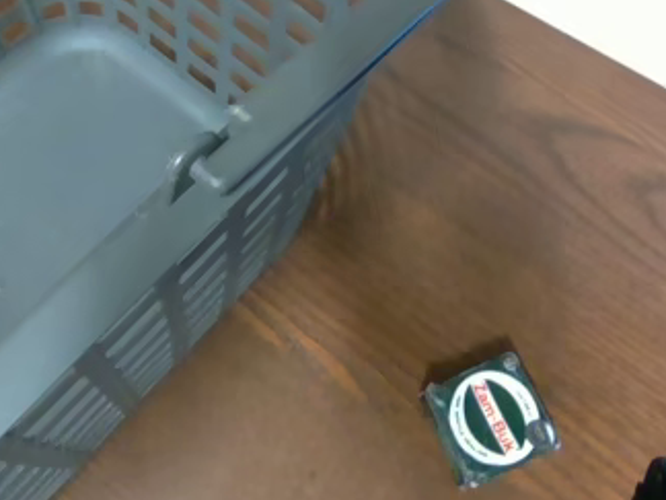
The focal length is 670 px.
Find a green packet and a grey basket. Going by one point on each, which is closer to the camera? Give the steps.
Green packet: pixel (496, 429), depth ≈ 39.8 cm
Grey basket: pixel (29, 75), depth ≈ 47.8 cm
Comparison: 39.8 < 47.8
Closer: green packet
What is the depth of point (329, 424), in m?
0.413
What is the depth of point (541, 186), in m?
0.491
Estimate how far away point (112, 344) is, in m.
0.230
